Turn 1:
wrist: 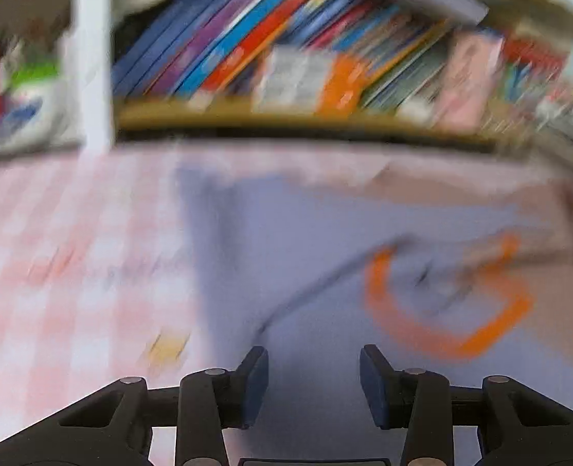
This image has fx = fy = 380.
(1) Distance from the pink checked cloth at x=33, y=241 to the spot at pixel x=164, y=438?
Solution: ~21.5 cm
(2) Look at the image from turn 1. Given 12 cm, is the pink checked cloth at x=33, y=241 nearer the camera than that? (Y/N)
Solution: N
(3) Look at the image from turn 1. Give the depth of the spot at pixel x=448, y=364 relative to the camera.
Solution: ~20.4 cm
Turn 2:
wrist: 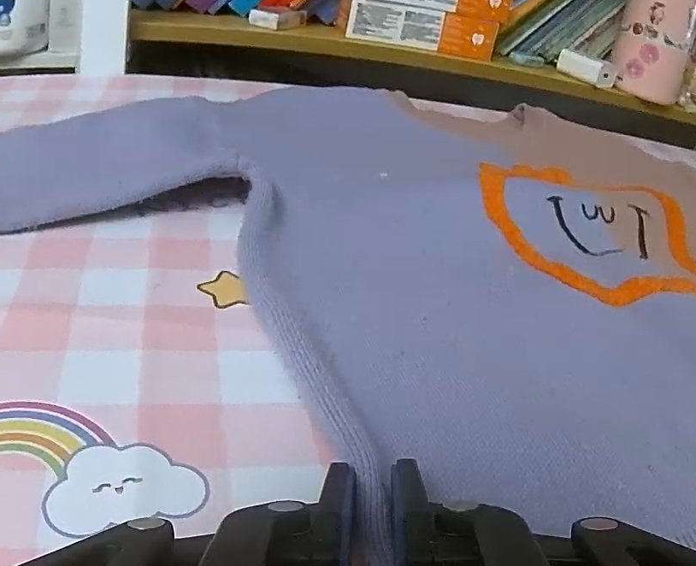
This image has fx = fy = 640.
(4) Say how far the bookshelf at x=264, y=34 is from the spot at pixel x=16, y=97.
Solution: ~21.7 cm
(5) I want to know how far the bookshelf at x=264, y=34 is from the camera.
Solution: ~52.2 cm
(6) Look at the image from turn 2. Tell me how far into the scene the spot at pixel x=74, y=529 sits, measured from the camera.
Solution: ~14.4 cm
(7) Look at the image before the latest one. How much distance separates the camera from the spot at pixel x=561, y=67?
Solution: ~62.7 cm
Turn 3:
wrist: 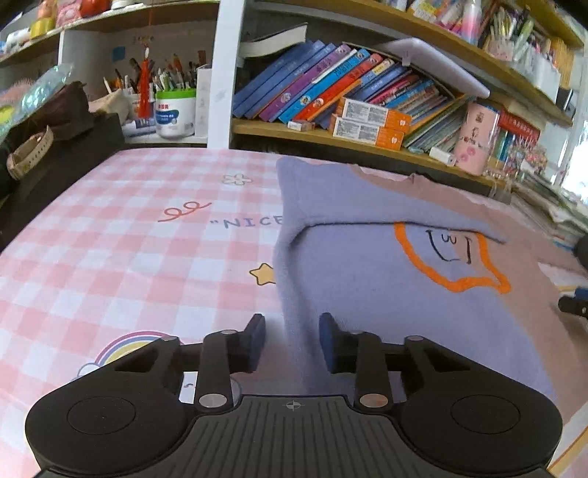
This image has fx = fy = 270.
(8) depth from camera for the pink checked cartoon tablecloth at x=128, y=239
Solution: ~22.0 cm
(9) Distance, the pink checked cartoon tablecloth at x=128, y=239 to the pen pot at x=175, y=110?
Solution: ~36.3 cm
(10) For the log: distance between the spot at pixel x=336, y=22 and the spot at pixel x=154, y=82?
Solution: ~43.5 cm
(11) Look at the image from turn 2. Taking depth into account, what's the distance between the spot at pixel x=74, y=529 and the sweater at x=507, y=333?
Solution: ~16.7 cm
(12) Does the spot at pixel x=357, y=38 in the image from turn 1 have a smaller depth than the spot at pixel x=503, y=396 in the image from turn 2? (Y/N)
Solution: N
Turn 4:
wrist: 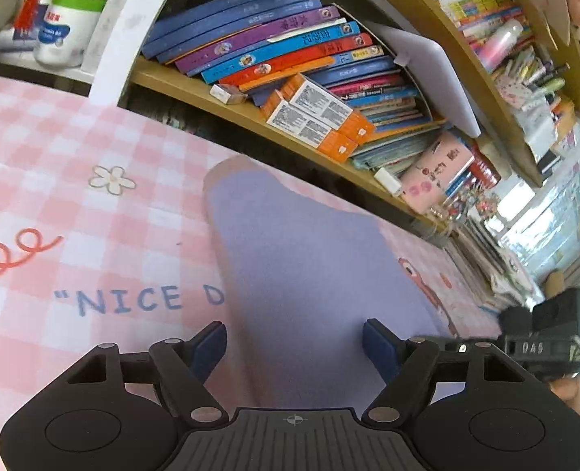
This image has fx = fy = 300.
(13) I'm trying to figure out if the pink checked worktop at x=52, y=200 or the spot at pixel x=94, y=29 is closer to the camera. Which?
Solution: the pink checked worktop at x=52, y=200
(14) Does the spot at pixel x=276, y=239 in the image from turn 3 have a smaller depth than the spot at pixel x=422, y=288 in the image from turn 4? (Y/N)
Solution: Y
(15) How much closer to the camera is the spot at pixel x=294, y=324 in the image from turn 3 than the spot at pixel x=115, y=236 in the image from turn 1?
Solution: 12.7 cm
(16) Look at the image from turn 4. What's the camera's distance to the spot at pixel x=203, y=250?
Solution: ~21.5 cm
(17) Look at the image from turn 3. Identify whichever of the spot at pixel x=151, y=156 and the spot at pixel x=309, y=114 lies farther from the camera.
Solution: the spot at pixel x=309, y=114
